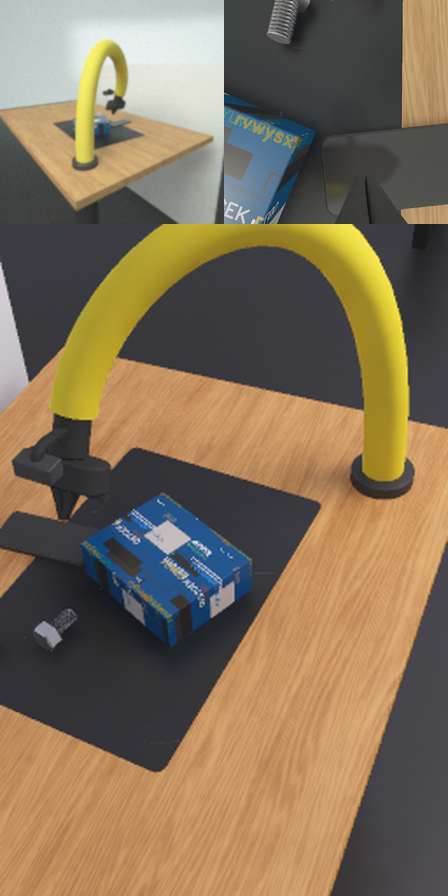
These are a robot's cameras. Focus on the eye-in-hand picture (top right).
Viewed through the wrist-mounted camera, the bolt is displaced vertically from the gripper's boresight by 0.086 m up.
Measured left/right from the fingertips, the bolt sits 0.060 m left.
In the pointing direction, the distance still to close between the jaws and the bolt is 0.086 m.
